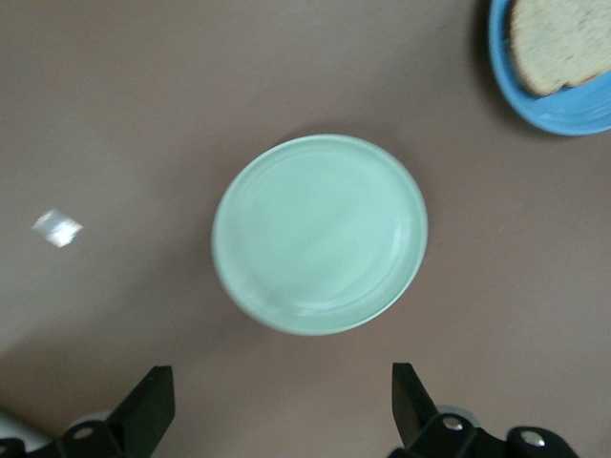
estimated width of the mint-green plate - 21 cm
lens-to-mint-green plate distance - 36 cm
